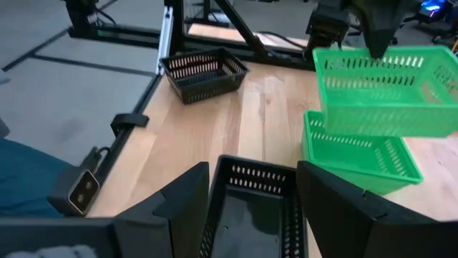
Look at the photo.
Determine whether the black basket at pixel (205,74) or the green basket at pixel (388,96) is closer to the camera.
the green basket
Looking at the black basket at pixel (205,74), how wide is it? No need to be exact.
0.15 m
